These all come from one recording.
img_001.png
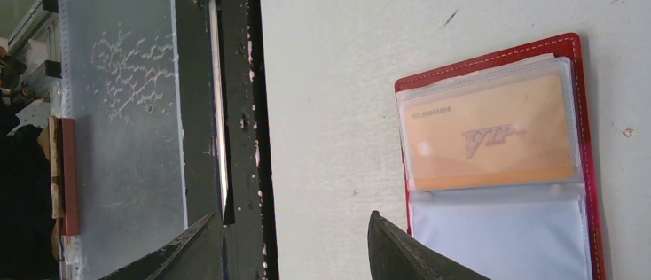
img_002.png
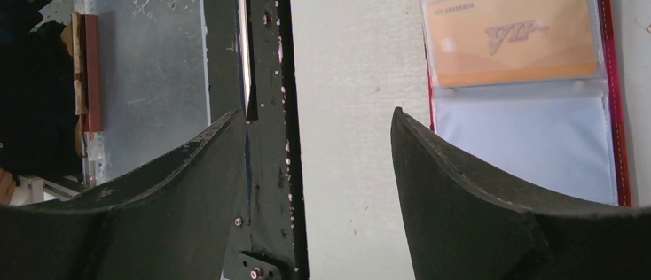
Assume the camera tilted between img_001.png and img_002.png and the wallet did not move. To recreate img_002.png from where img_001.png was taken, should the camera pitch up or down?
Down.
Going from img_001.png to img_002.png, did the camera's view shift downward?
Yes.
